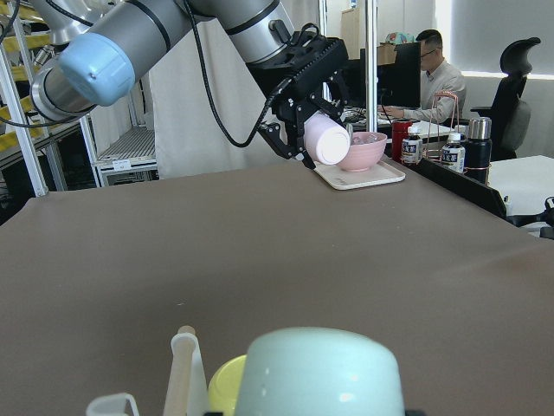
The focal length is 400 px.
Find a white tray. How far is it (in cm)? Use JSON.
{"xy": [382, 173], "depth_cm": 120.8}
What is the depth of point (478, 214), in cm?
88.0
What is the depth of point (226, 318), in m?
0.614
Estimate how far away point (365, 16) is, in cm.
131.1
